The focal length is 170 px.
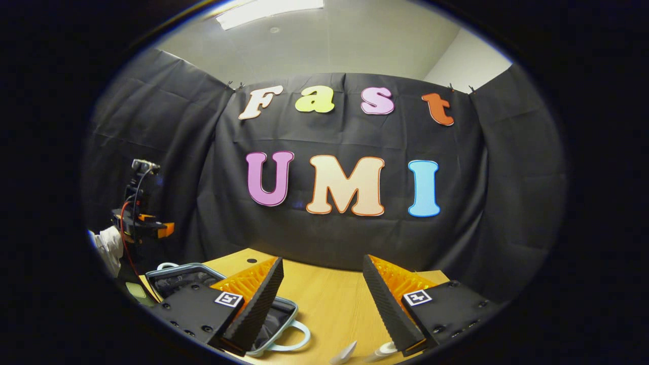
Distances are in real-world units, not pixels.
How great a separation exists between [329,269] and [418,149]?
84.3 cm

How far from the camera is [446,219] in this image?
2.055ft

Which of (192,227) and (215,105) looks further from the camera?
(215,105)

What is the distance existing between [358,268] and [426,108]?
3.641 ft

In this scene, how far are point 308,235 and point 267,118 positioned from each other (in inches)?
32.86

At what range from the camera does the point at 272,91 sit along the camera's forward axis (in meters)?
0.950

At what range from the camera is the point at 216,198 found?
878mm

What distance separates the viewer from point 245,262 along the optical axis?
684 mm

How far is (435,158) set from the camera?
2.238ft

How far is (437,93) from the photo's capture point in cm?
70.5

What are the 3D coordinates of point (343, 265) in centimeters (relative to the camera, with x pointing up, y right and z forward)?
(-45.9, 9.4, 73.3)

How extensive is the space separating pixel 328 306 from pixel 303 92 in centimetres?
131.1

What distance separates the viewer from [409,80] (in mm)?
764

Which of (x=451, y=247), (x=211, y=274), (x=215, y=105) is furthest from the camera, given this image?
(x=215, y=105)

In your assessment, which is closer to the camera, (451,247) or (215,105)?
(451,247)

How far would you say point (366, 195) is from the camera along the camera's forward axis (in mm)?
738

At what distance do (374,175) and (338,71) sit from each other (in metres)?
0.947

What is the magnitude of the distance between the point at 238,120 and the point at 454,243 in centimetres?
163.0

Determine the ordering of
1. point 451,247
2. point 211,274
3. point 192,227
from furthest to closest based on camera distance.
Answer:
point 192,227 > point 451,247 > point 211,274

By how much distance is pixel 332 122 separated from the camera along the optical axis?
2.721 feet

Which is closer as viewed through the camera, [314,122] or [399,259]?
[399,259]

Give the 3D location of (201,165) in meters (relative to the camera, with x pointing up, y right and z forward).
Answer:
(0.167, -0.846, 0.856)

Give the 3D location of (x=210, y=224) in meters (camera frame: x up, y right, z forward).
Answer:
(-0.283, -0.754, 0.839)
